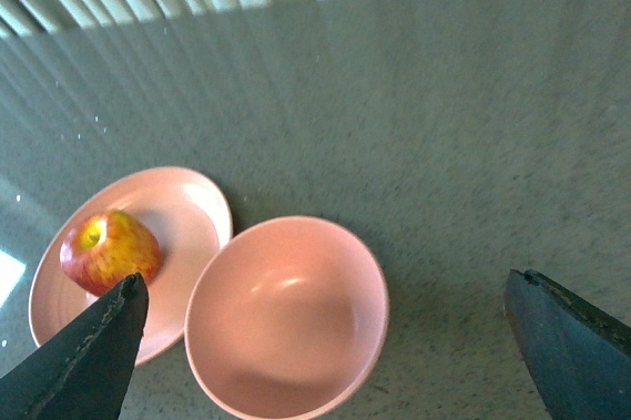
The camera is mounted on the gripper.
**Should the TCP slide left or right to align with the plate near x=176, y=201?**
left

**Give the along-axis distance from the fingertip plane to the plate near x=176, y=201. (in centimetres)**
30.5

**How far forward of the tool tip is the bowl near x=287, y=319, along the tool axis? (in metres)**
0.160

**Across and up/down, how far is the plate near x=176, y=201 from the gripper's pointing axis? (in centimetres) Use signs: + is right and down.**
(-11.1, 17.1)

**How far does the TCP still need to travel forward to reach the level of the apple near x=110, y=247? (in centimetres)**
21.5

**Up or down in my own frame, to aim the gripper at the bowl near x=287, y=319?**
down

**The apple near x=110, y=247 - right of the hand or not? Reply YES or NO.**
NO

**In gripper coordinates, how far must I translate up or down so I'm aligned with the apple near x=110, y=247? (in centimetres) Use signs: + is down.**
16.0

